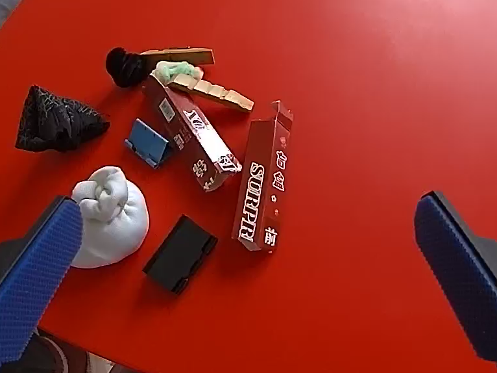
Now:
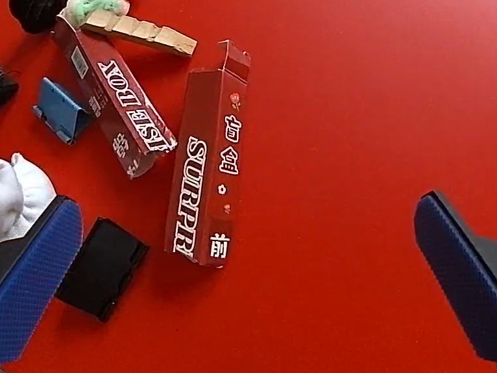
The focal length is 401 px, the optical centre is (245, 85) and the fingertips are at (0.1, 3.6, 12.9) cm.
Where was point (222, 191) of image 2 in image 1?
[274, 200]
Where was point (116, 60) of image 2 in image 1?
[196, 110]
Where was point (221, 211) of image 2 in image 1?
[273, 214]
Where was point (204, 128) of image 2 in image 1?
[262, 158]
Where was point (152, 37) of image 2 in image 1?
[223, 96]
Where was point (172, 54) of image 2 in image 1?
[236, 109]
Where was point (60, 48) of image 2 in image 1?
[148, 99]
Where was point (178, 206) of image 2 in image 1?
[243, 208]
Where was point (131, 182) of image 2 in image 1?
[206, 194]
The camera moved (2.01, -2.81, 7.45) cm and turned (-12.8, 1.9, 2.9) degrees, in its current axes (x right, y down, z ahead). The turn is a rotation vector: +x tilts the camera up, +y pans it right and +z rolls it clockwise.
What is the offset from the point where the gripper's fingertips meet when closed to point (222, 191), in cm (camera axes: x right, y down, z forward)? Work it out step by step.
In image 1: (274, 200)
Lens distortion: small
Corrected for the turn = (274, 200) rotated by (12.8, -1.9, -2.9) degrees = (263, 106)
Shift in y = 106 - 191 = -85 px
Pixels from centre = 106 - 85 = 21 px
Depth = (focal length * move down - pixels from centre * move ahead) / shift = (401 * (-2.81) - 21 * 7.45) / (-85) = (-1126.81 - 156.45) / (-85) = -1283.26 / (-85) = 15.1 cm
Right of the camera = (x - centre x) * depth / focal length = (222 - 245) * 15.1 / 401 = -0.9 cm
Down from the camera = (y - centre y) * depth / focal length = (191 - 85) * 15.1 / 401 = 4.0 cm
Offset = (right, down, depth) - fingertips = (-0.9, 4.0, 15.1) - (0.1, 3.6, 12.9) = (-1.0, 0.4, 2.2) cm
If I closed now, would that point be between the fingertips? no
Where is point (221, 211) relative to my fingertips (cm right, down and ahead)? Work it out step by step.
In image 1: (273, 214)
Lens distortion: small
Corrected for the turn = (273, 214) rotated by (12.8, -1.9, -2.9) degrees = (263, 119)
Shift in y = 119 - 211 = -92 px
Pixels from centre = 119 - 85 = 34 px
Depth = (focal length * move down - pixels from centre * move ahead) / shift = (401 * (-2.81) - 34 * 7.45) / (-92) = (-1126.81 - 253.3) / (-92) = -1380.11 / (-92) = 15.0 cm
Right of the camera: about -0.9 cm
Down from the camera: about 4.9 cm
Offset = (right, down, depth) - fingertips = (-0.9, 4.9, 15.0) - (0.1, 3.6, 12.9) = (-1.0, 1.3, 2.1) cm
If I closed now, would that point be between the fingertips? no
